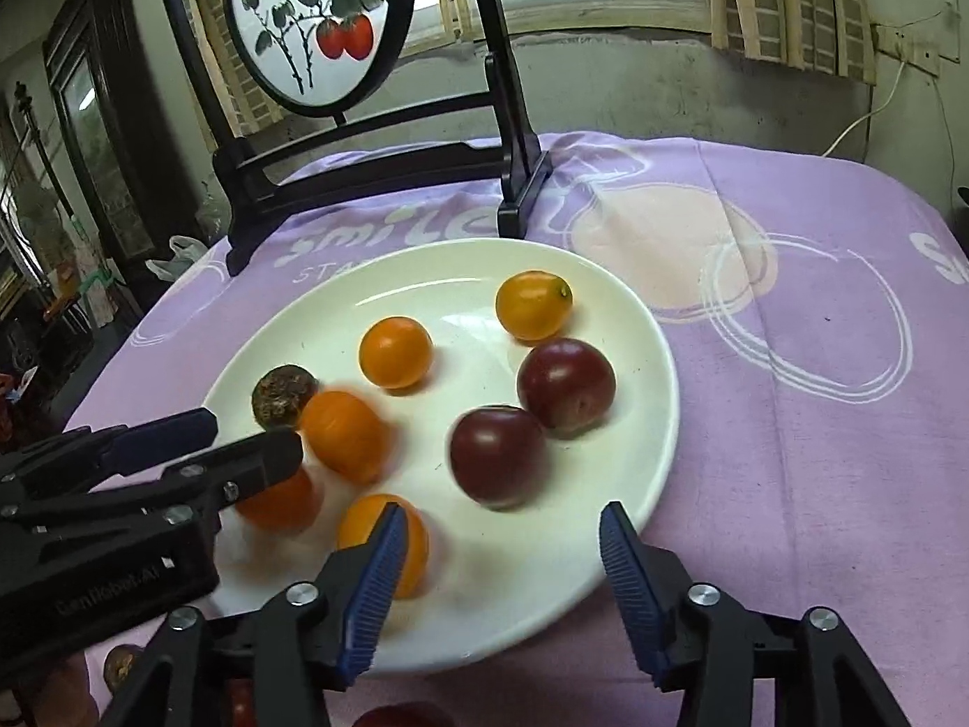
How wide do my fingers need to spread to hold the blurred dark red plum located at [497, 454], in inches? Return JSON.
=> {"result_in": 1.4}
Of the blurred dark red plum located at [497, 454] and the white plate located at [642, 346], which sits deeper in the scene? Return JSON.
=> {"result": "white plate"}
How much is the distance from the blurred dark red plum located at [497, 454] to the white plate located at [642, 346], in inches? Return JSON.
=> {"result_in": 3.5}
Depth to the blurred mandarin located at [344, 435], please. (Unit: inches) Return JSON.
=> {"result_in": 6.8}
